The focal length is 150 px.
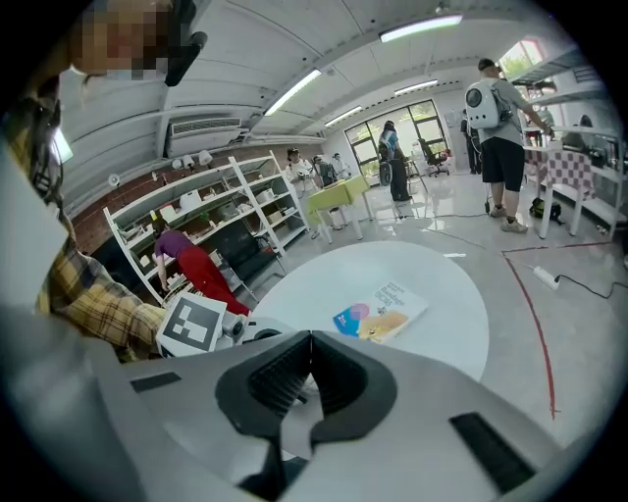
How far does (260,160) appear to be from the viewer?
246.5 centimetres

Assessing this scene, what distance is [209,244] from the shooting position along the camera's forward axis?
2059 millimetres

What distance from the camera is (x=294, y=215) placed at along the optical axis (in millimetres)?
3422

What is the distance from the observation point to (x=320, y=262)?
0.476 metres

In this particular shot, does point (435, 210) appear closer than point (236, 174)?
Yes

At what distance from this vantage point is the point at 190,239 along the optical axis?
1.642 m

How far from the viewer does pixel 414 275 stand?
26.4cm

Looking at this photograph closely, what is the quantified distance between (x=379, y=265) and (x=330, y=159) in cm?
599.1

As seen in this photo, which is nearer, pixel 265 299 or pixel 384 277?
pixel 384 277

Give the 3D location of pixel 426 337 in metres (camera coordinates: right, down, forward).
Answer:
(0.150, 0.107, 0.155)

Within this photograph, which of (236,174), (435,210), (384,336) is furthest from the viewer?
(236,174)

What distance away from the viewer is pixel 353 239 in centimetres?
208.7

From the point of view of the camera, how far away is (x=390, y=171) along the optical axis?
7.691 feet

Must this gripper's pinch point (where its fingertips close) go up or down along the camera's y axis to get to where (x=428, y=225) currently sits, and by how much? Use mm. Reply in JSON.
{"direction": "up", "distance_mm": 457}

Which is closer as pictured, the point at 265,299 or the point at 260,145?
the point at 265,299

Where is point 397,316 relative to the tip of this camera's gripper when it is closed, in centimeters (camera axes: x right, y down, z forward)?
(13.1, 3.4, 8.7)

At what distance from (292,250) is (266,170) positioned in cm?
205.2

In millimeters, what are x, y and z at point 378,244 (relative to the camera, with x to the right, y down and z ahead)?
(192, -38, 419)

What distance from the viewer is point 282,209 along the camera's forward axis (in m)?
3.152

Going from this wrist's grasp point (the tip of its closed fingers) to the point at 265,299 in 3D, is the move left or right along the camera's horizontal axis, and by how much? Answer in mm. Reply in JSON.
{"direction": "left", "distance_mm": 137}

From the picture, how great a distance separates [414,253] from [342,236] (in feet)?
6.779

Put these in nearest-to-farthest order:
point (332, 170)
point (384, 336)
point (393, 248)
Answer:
point (384, 336)
point (393, 248)
point (332, 170)

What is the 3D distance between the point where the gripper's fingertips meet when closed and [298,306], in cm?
25.1

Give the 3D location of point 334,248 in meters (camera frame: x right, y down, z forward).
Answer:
(0.295, -0.129, 2.130)

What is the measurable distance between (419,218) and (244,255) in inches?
95.88

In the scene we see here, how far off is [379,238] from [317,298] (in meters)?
1.699

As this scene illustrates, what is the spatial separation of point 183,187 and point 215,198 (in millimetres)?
536
